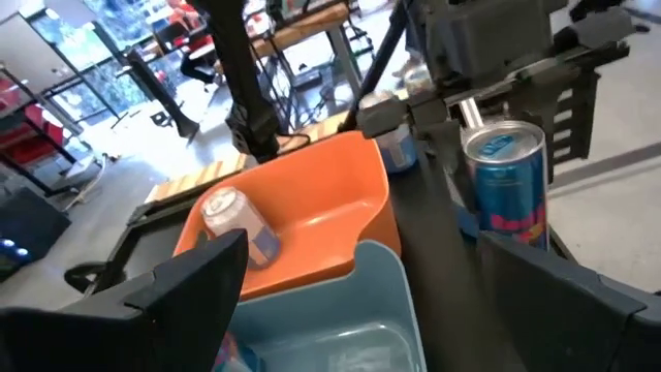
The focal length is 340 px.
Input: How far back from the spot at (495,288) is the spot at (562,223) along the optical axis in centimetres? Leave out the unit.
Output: 116
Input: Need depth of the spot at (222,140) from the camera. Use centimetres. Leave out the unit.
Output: 332
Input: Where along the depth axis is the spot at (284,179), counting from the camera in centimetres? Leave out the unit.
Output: 50
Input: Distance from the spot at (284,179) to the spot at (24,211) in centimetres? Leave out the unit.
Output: 363
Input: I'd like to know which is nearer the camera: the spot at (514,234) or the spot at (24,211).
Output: spot at (514,234)
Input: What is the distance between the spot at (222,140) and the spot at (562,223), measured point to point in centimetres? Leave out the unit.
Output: 292
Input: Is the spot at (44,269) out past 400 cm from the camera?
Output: No
